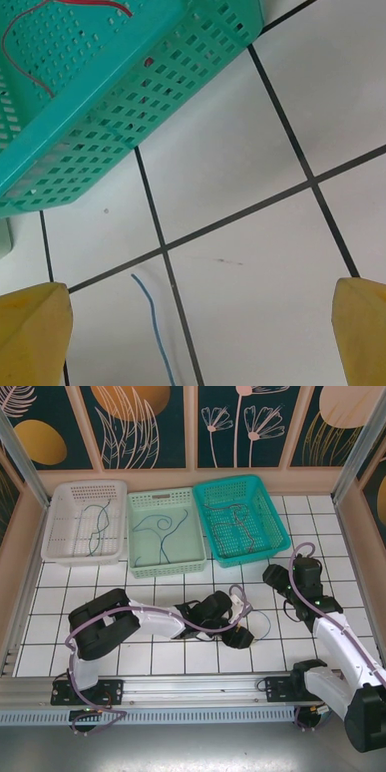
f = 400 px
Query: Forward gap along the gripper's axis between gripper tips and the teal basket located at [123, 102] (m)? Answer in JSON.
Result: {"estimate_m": 0.127}
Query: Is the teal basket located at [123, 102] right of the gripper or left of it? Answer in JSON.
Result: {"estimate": "left"}
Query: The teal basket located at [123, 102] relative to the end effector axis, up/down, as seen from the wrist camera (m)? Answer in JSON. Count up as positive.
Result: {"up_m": 0.006}
